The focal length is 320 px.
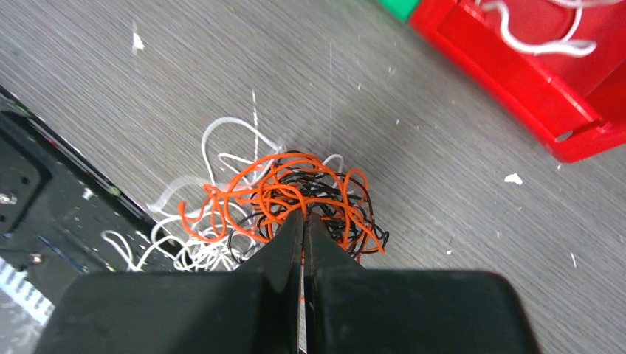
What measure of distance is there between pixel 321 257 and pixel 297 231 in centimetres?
2.6

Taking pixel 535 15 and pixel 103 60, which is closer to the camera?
pixel 535 15

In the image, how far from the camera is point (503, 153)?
0.671 feet

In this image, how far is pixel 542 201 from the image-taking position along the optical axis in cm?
20.4

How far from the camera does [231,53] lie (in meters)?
0.225

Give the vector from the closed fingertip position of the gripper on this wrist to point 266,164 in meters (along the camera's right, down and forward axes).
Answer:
(-0.027, -0.030, 0.076)

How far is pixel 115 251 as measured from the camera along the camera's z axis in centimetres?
25.5

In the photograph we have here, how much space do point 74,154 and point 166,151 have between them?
82mm

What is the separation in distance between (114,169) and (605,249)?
34.8 centimetres

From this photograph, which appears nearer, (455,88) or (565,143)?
(565,143)

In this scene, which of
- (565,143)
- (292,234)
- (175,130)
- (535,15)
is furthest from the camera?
(175,130)

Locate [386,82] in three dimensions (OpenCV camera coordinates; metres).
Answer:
(0.051, -0.065, 0.211)

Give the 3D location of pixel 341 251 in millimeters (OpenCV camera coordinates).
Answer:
(10, 21, 95)

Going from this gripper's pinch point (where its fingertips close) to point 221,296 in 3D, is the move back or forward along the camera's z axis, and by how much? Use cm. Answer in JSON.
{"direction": "back", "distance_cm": 11.6}

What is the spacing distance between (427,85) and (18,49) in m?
0.313

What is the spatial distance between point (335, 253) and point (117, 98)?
9.04 inches

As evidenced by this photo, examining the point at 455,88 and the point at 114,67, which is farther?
the point at 114,67

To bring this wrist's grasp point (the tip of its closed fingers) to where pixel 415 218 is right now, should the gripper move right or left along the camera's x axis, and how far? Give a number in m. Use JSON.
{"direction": "right", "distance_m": 0.075}

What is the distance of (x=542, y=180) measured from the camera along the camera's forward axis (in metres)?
0.203

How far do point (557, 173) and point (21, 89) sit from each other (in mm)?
398

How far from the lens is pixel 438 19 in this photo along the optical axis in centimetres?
16.6

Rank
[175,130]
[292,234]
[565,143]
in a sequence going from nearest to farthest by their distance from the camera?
[292,234], [565,143], [175,130]

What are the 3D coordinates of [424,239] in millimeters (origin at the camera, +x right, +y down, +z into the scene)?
(79, 40, 218)

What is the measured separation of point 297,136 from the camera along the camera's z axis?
0.224m

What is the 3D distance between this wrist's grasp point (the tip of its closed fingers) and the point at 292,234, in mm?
38

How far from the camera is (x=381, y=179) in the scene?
0.716ft

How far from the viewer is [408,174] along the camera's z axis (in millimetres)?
215
